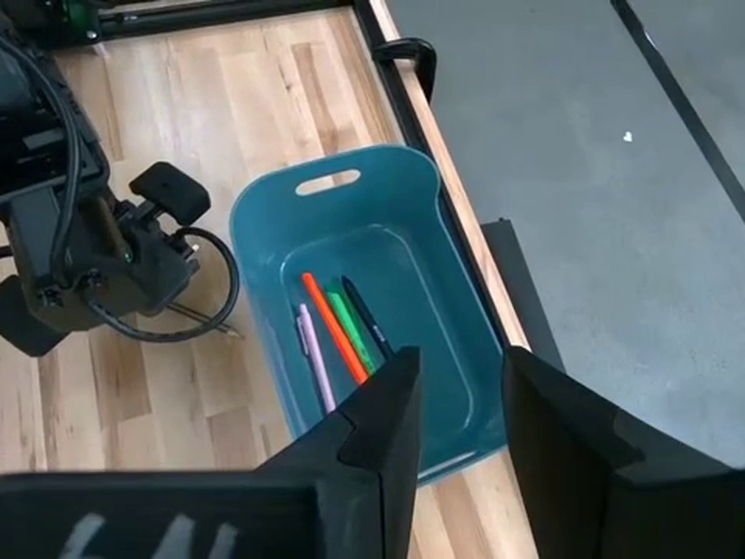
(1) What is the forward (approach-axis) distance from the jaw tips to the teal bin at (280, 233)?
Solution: roughly 38.1 centimeters
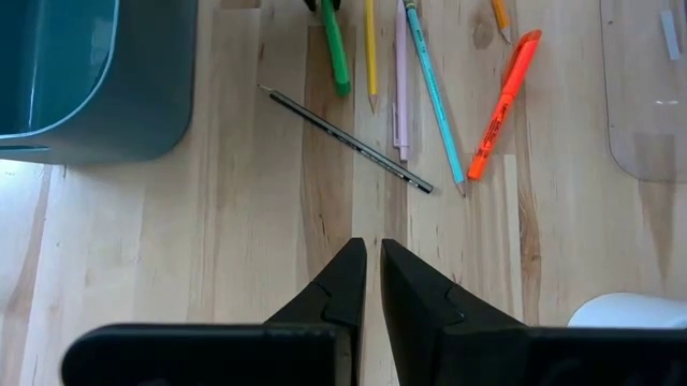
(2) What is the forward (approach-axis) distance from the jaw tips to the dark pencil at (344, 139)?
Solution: roughly 19.2 centimeters
